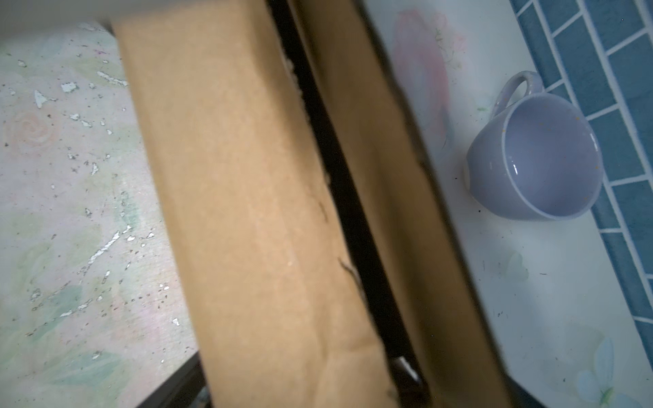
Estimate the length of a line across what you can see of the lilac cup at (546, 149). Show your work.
True span ≈ 12.4 cm
Edges: (508, 218), (572, 104)
Span in the image = √((572 − 508)² + (218 − 104)²) = 131 px
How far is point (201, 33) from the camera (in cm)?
6.4
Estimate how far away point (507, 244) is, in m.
0.295
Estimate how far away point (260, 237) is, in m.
0.060
